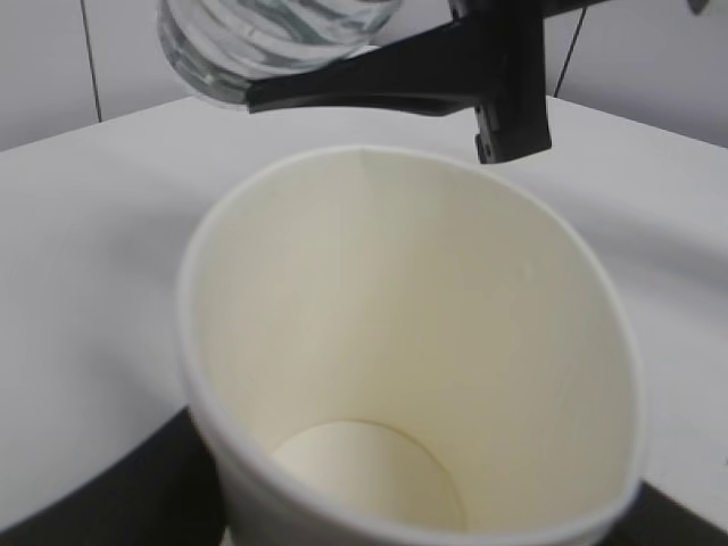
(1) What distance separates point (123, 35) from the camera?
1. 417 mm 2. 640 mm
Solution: 1.
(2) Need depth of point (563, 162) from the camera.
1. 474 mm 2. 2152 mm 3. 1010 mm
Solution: 1.
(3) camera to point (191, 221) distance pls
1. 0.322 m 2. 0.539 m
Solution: 1.
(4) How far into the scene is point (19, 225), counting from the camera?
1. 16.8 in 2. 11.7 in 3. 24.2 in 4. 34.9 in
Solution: 2.
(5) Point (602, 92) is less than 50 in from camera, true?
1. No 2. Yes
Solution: 2.
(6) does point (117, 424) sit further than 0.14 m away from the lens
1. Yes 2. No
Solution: 1.
